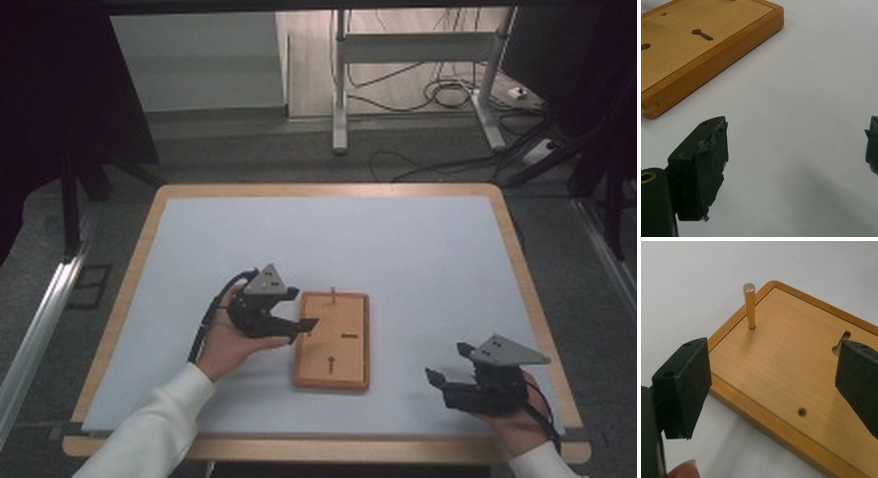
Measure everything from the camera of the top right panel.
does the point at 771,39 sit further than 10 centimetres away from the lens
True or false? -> True.
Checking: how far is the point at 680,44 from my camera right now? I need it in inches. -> It's roughly 7.9 inches from the lens.
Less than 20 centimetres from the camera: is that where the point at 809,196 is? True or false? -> True.
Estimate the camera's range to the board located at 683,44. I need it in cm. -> Estimated at 19.9 centimetres.
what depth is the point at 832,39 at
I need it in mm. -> That's 219 millimetres.
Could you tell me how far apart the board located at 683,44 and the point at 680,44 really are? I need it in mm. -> That's roughly 3 millimetres.
